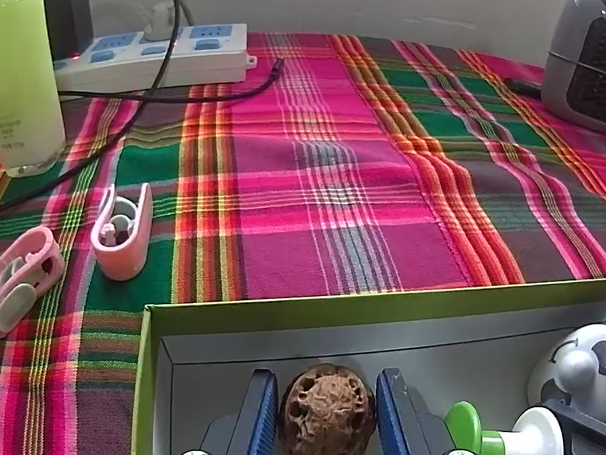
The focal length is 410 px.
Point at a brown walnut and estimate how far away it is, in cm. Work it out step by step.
Position in the image: (326, 418)
Edge pixels: (284, 399), (370, 438)
Apparent size = √((370 − 284)² + (438 − 399)²) = 94 px
True size ≈ 2.6 cm
Depth = focal length × true size ÷ apparent size = 410 × 2.6 ÷ 94 = 11.3 cm
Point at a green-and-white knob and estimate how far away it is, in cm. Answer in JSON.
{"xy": [508, 442], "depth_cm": 10.5}
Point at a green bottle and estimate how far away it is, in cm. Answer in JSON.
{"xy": [13, 42], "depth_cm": 13.8}
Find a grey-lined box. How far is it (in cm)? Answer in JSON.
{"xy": [393, 301], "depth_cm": 12.5}
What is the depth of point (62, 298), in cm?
14.6
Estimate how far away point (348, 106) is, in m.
0.268
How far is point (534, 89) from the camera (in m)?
0.342
